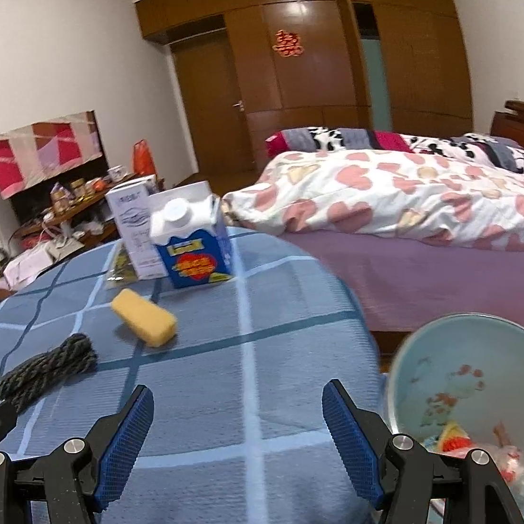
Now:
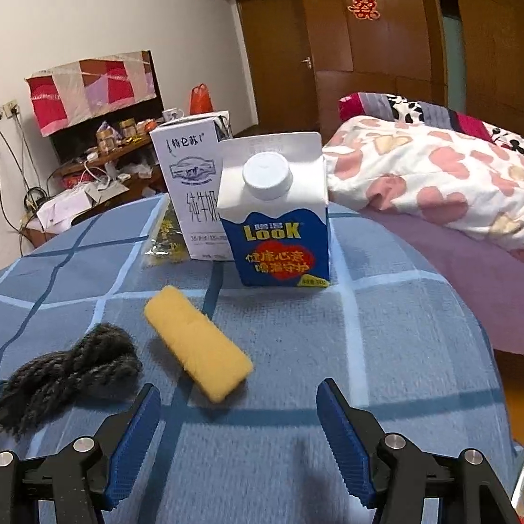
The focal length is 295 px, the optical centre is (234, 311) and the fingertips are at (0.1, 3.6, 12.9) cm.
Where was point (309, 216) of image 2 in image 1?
[204, 233]
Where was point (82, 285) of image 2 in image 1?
[63, 308]
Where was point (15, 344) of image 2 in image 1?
[14, 353]
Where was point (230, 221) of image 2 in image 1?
[159, 244]
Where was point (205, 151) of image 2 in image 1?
[142, 203]
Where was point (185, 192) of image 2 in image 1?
[131, 232]
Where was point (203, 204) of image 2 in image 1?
[144, 238]
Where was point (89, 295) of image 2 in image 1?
[69, 312]
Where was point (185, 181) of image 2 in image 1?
[130, 225]
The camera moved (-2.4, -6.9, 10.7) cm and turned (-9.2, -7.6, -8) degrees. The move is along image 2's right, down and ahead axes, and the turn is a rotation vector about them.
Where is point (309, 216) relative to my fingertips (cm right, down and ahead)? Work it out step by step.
In image 1: (204, 233)
Lens distortion: too large to triangulate
Depth by eye ≈ 17.4 cm
Right of the camera ≈ 4.7 cm
Down from the camera ≈ -6.0 cm
Offset = (right, down, depth) − fingertips = (4.7, -6.0, 17.4) − (0.1, 3.6, 12.9) = (4.6, -9.6, 4.5) cm
Between the fingers? no
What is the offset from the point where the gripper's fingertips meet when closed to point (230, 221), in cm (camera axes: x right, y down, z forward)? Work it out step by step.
In image 1: (159, 244)
Lens distortion: too large to triangulate
Depth by eye ≈ 19.1 cm
Right of the camera ≈ -0.3 cm
Down from the camera ≈ -6.0 cm
Offset = (right, down, depth) − fingertips = (-0.3, -6.0, 19.1) − (0.1, 3.6, 12.9) = (-0.4, -9.6, 6.2) cm
Between the fingers? no
